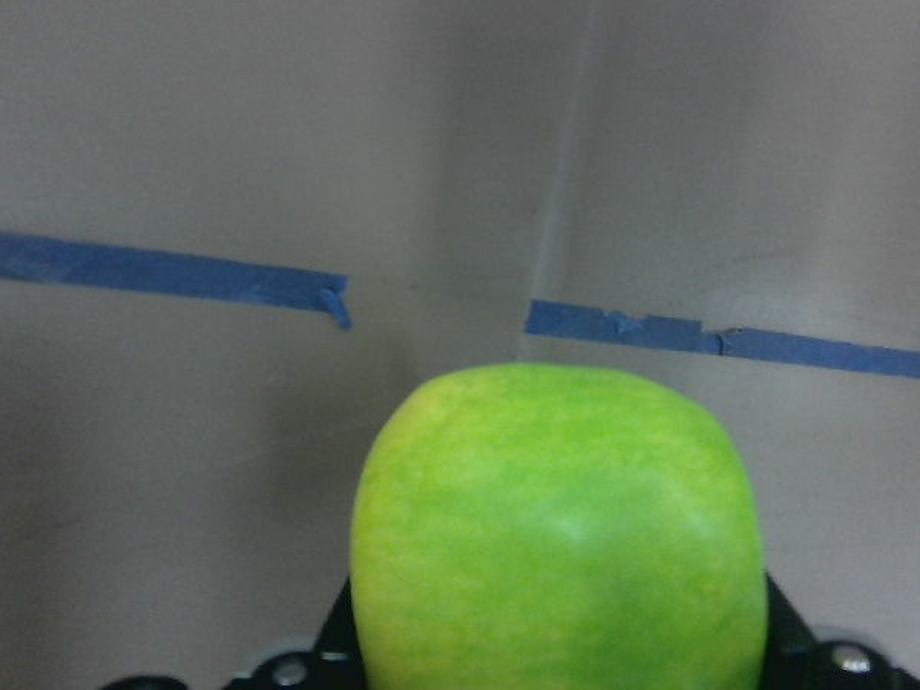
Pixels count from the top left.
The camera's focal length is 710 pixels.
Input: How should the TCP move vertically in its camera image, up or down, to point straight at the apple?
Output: up
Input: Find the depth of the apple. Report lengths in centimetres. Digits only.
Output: 12.7
